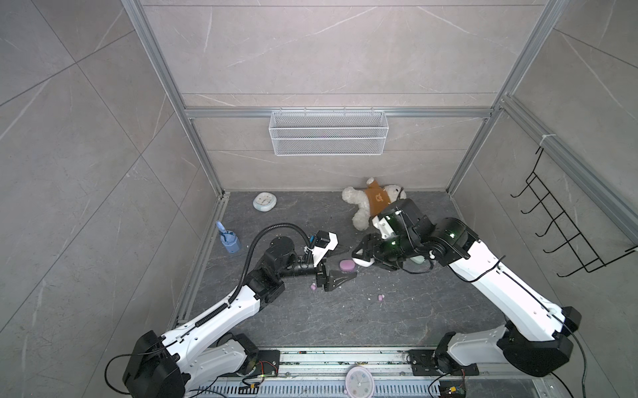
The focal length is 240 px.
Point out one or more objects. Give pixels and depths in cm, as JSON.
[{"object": "black wire hook rack", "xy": [591, 262], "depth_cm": 59.0}]
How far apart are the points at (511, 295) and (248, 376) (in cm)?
71.6
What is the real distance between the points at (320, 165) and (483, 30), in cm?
73.5
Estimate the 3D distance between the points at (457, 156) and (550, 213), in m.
0.478
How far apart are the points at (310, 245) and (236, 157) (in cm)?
73.5
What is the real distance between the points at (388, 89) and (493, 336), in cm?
81.3
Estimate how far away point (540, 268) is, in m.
0.773
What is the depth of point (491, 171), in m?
0.988
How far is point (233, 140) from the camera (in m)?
1.046
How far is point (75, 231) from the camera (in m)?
0.545
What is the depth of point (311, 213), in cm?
114.3
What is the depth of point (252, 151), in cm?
108.8
